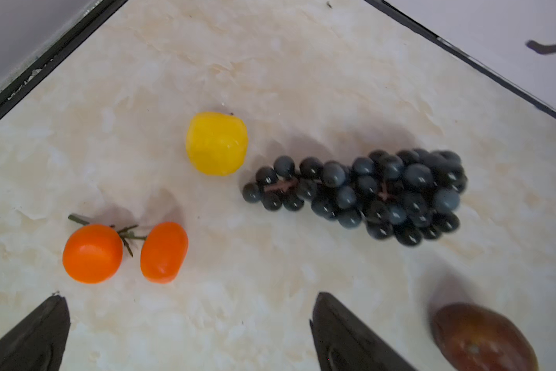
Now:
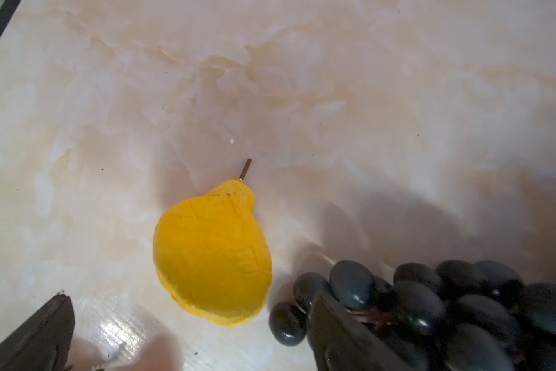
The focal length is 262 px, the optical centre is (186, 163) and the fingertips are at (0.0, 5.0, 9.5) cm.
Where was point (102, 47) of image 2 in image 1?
[154, 49]
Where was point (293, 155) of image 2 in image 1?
[254, 114]
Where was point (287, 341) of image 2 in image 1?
[252, 200]
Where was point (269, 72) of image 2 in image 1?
[242, 75]
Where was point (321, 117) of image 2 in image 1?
[267, 99]
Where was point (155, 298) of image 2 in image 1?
[175, 184]
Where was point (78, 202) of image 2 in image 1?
[130, 126]
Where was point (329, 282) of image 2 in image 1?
[273, 168]
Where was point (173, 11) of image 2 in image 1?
[194, 40]
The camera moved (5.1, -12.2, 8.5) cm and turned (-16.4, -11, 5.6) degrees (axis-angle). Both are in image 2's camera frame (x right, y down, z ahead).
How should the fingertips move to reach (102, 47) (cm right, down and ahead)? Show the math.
Match in image 1: (154, 49)
Lens distortion: small, but non-square pixels can throw off triangulation
Depth ≈ 15.4 cm
Right of the camera ≈ -4.9 cm
Down from the camera ≈ -6.4 cm
Offset = (right, down, depth) − fingertips = (-4.9, -6.4, 15.4) − (0.0, 5.0, 9.5) = (-4.9, -11.4, 5.9) cm
Between the fingers? no
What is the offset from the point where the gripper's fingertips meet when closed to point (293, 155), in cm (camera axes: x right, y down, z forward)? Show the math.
Match in image 1: (254, 114)
Lens distortion: small
Corrected for the turn = (254, 114) rotated by (16.4, 11, -5.6) degrees = (312, 11)
Shift in y = 11 − 155 = -144 px
Pixels from centre = 11 − 163 = -152 px
Depth = (focal length × move down − pixels from centre × move ahead) ÷ shift = (262 × (-12.2) − (-152) × 8.5) ÷ (-144) = (-3196.4 − (-1292)) ÷ (-144) = -1904.4 ÷ (-144) = 13.2 cm
Right of the camera = (x − centre x) × depth ÷ focal length = (293 − 186) × 13.2 ÷ 262 = 5.4 cm
Down from the camera = (y − centre y) × depth ÷ focal length = (155 − 163) × 13.2 ÷ 262 = -0.4 cm
Offset = (right, down, depth) − fingertips = (5.4, -0.4, 13.2) − (0.0, 5.0, 9.5) = (5.4, -5.4, 3.7) cm
Between the fingers? no
